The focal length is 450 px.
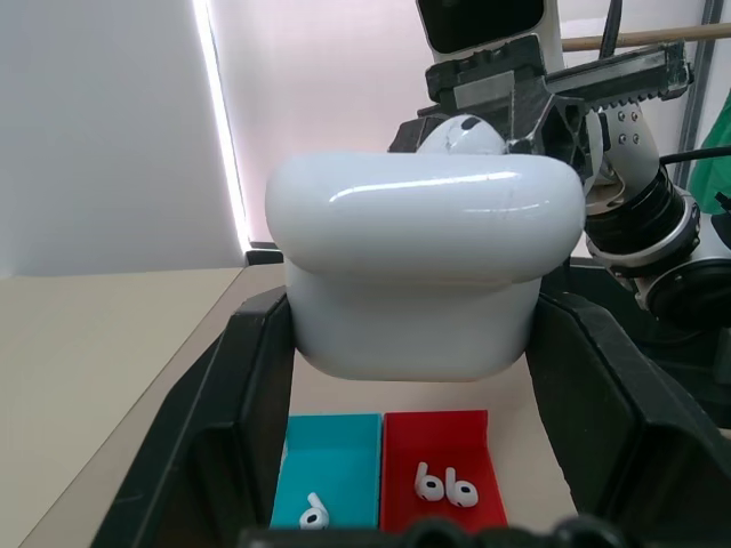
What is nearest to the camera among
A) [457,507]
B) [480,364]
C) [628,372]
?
[628,372]

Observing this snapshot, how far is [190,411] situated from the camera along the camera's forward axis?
63mm

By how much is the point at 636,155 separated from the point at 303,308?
0.729 ft

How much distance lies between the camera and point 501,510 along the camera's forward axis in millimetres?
256

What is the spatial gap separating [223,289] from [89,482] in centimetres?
33.1

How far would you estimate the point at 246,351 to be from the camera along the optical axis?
0.073m

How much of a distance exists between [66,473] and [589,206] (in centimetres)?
39.7

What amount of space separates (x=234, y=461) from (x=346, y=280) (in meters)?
0.034

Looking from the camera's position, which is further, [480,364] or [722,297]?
[722,297]

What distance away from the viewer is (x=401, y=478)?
286 millimetres

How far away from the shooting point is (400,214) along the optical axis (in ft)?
0.228

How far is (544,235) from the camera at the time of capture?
0.069 metres

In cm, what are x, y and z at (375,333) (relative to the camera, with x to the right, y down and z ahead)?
(0.2, 1.1, 8.9)

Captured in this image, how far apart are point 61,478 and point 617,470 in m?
0.374

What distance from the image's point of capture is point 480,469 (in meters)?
0.287

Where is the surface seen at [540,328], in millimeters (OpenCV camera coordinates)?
(36, 11, 92)

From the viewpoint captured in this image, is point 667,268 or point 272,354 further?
point 667,268

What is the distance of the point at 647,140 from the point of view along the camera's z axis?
0.234 m

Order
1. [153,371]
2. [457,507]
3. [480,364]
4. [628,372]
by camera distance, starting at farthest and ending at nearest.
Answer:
[153,371] > [457,507] > [480,364] > [628,372]

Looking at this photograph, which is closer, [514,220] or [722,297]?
[514,220]

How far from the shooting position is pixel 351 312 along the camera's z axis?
87 millimetres

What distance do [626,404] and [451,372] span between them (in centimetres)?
3.6

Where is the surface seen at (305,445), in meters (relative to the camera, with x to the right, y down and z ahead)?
(-0.042, 0.120, 0.315)
